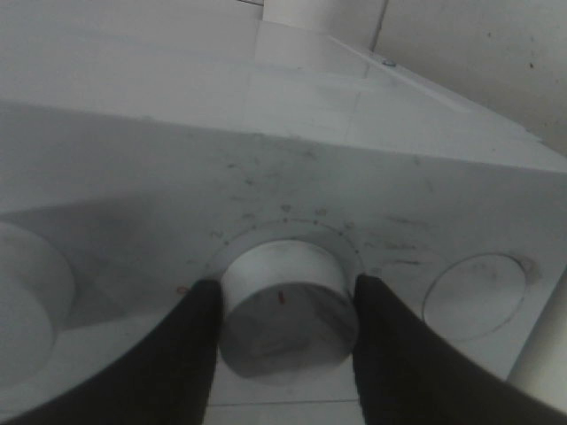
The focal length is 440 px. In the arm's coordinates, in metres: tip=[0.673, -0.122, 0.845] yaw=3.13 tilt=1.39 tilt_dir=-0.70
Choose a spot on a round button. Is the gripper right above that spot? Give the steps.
Round button: pixel (478, 297)
Going straight down, the gripper lands at: (283, 310)
Error right in the picture ~ -0.004 m
Error up in the picture ~ 0.006 m
Picture right, in the arm's axes = (cos(yaw), sin(yaw)) = (cos(3.13), sin(3.13)) = (-1.000, 0.012)
Picture up, in the arm's axes = (-sin(yaw), cos(yaw)) = (-0.012, -1.000)
Move = error right * picture right + error up * picture up = -0.004 * (-1.000, 0.012) + 0.006 * (-0.012, -1.000) = (0.004, -0.006) m
Target = tip + move = (0.673, -0.122) + (0.004, -0.006) = (0.677, -0.128) m
Distance to move = sqrt(0.004**2 + (-0.006)**2) = 0.007 m
Lined up (within 0.02 m)? 0.007 < 0.02, so yes
